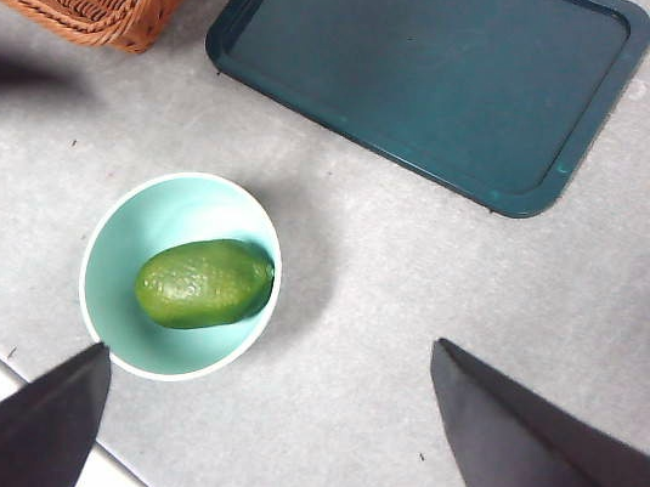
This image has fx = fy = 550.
[INFO] hand move to the dark tray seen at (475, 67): 13.5 cm to the right, 3.9 cm up, 27.3 cm forward.
[INFO] the teal ceramic bowl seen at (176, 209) ahead of fingertips along the gripper's axis: 22.9 cm.
